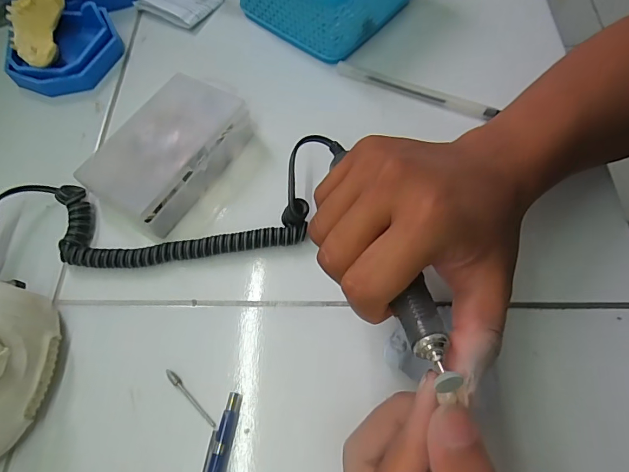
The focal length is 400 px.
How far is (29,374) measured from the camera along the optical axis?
9.04 inches

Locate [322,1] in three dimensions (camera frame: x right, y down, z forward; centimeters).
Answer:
(0.6, -17.9, 30.6)

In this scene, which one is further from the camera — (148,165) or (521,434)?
(148,165)

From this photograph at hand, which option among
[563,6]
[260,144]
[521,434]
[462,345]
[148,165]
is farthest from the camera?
[563,6]

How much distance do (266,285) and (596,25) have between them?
76.88 inches

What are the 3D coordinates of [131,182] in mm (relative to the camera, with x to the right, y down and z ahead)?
(-130, -38, 285)

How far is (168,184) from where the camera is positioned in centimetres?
28.1

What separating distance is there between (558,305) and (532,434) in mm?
82

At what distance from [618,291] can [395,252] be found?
0.647 ft

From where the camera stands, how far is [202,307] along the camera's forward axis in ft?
0.887

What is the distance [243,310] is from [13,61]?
29.8cm

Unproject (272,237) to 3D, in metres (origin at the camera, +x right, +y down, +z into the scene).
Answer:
(-0.030, 0.001, 0.281)

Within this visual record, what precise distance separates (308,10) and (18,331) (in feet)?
0.994

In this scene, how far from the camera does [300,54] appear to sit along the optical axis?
0.367m

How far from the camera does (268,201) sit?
0.981 feet

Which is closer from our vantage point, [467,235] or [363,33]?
[467,235]

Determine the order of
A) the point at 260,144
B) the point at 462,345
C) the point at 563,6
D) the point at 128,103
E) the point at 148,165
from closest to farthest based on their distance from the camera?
1. the point at 462,345
2. the point at 148,165
3. the point at 260,144
4. the point at 128,103
5. the point at 563,6

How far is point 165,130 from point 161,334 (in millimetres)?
143

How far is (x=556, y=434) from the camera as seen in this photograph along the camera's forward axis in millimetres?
237

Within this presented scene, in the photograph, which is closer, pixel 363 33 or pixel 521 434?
pixel 521 434

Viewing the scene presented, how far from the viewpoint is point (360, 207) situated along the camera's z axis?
186 mm

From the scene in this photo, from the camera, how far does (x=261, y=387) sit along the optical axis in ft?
0.815

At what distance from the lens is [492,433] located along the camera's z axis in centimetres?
23.8
